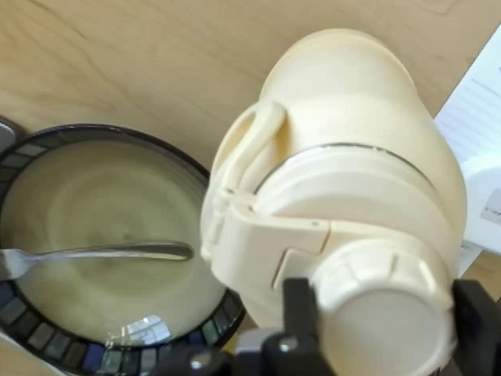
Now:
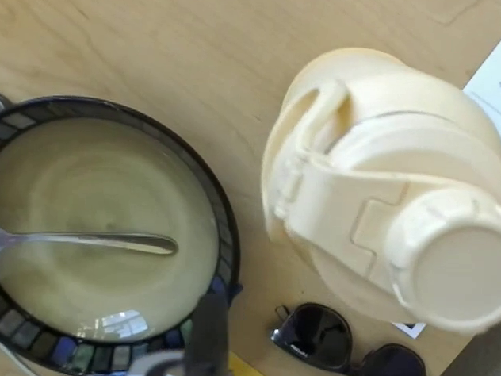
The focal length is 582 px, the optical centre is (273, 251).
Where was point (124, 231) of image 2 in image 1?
[140, 240]
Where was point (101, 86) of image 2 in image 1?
[105, 103]
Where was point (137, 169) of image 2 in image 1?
[148, 181]
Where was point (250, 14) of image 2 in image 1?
[245, 21]
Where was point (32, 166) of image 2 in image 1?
[47, 187]
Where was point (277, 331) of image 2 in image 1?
hidden
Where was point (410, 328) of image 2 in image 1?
hidden
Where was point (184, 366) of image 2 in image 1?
on the gripper
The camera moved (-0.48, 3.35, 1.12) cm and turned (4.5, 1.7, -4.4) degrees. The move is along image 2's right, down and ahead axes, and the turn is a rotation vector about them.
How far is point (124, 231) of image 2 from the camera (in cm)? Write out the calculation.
Same point in image 1: (140, 240)
Lens distortion: small
Corrected for the turn = (140, 240) rotated by (-4.5, -1.7, 4.4) degrees = (121, 275)
Parallax in y = 275 − 231 = 44 px
Pixels from centre = 275 − 251 = 24 px
Depth = (focal length × move down − pixels from centre × move ahead) ÷ parallax = (582 × 3.35 − 24 × 1.12) ÷ 44 = (1949.7 − 26.88) ÷ 44 = 1922.82 ÷ 44 = 43.7 cm
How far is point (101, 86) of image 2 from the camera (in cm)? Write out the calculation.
Same point in image 1: (105, 103)
Lens distortion: small
Corrected for the turn = (105, 103) rotated by (-4.5, -1.7, 4.4) degrees = (99, 137)
Parallax in y = 137 − 86 = 51 px
Pixels from centre = 137 − 251 = -114 px
Depth = (focal length × move down − pixels from centre × move ahead) ÷ parallax = (582 × 3.35 − (-114) × 1.12) ÷ 51 = (1949.7 − (-127.68)) ÷ 51 = 2077.38 ÷ 51 = 40.7 cm
